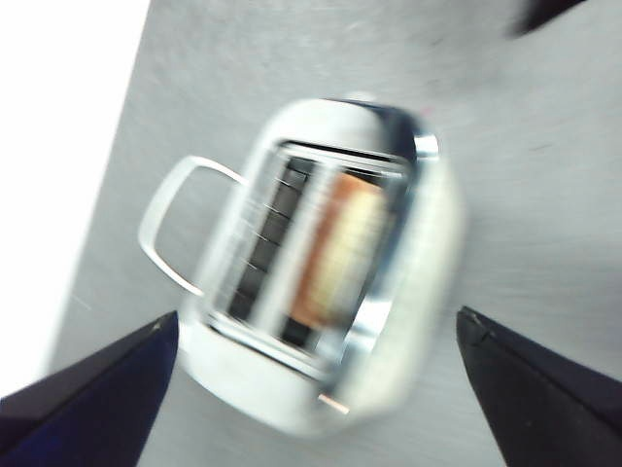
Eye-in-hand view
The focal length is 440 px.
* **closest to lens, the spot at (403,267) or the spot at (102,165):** spot at (403,267)
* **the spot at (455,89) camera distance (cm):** 51.5
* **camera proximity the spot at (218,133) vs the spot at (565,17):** spot at (565,17)
